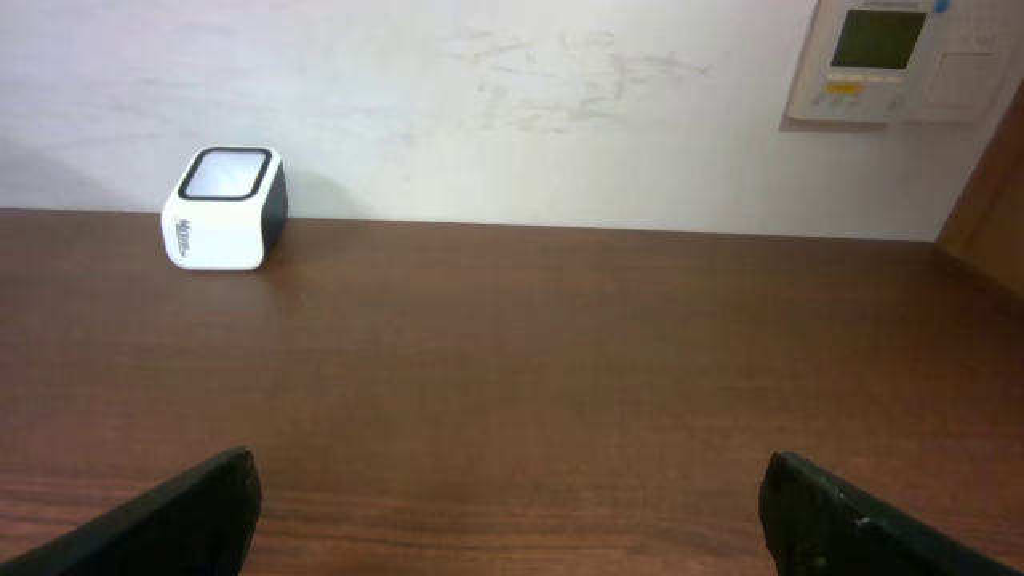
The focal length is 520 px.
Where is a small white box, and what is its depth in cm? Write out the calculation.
Pixel: (226, 208)
Edge pixels: (164, 208), (287, 208)
Span in pixels = 287 - 164 = 123 px
Physical span ≈ 11.4 cm
Depth = focal length · physical span / span in pixels = 520 · 11.4 / 123 = 48.2 cm
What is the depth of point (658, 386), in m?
0.378
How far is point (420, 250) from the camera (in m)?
0.559
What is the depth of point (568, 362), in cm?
39.7
